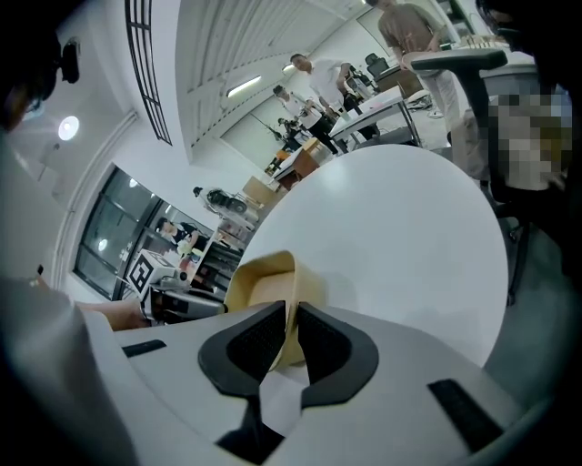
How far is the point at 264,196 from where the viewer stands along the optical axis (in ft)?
12.703

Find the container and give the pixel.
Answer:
(264, 282)

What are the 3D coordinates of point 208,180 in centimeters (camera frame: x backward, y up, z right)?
(-322.5, 146.3, -229.9)

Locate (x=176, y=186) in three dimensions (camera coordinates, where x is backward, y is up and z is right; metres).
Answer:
(-2.818, 1.263, -3.034)

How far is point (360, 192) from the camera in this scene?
0.617ft

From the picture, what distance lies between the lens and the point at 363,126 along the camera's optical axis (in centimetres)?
85.6

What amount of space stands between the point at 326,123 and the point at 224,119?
3.323 metres

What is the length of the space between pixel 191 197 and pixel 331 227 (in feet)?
13.377

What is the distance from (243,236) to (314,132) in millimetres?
2706

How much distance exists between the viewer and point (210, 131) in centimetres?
304.0

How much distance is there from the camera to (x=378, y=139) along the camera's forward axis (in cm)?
106.0

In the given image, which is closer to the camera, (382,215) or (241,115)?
(382,215)

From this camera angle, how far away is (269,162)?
13.888 feet

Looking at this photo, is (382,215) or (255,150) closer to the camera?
(382,215)

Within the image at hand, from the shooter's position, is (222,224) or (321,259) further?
(222,224)

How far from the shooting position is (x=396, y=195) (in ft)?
0.460

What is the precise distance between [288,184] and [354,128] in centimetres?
152.1

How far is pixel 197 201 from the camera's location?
10.329ft
